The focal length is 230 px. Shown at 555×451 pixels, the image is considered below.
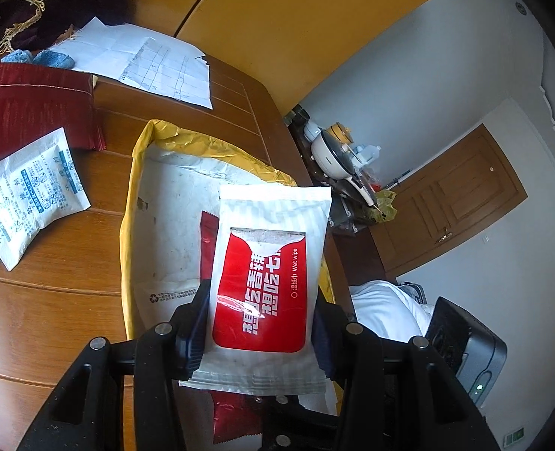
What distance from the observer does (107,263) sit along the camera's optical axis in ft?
0.419

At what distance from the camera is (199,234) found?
19.1cm

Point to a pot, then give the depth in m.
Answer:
[334,155], 1.046 m

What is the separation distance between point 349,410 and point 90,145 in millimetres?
234

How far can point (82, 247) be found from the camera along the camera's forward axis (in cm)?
11.7

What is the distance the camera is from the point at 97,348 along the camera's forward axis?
0.183 ft

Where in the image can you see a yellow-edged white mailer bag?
(172, 219)

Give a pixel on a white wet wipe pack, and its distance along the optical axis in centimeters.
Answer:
(270,263), 10.8 centimeters

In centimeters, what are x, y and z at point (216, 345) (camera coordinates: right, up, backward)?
(-2.7, -5.5, -9.3)

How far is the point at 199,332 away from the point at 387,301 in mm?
956

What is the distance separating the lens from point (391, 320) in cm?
79.9

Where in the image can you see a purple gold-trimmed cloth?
(45,12)

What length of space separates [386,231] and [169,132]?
2.784 meters

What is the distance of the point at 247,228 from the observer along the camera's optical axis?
0.115 metres

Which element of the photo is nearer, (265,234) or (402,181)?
(265,234)

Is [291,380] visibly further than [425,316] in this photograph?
No

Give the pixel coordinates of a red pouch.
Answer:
(26, 106)

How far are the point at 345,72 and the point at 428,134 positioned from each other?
1238 mm

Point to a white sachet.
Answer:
(30, 192)

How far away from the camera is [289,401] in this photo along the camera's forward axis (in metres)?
0.095

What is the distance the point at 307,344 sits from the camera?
0.318 feet

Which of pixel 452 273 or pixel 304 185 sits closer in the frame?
pixel 304 185

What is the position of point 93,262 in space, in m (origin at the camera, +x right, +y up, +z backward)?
(-0.124, -0.026, -0.120)
